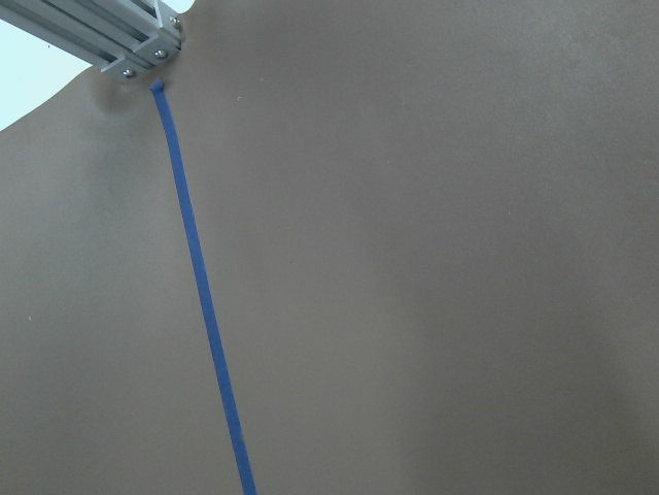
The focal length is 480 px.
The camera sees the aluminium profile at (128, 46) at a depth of 34.8 centimeters.
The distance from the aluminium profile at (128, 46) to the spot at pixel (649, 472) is 41.7 centimeters.
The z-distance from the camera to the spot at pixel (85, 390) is 38.8 centimeters.
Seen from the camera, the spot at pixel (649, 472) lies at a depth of 23.4 centimeters.
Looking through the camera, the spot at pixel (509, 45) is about 27.5 centimeters away.
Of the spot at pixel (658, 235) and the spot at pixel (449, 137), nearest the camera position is the spot at pixel (658, 235).
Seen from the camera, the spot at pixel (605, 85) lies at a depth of 25.4 centimeters.
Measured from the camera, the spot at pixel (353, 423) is 29.5 centimeters away.
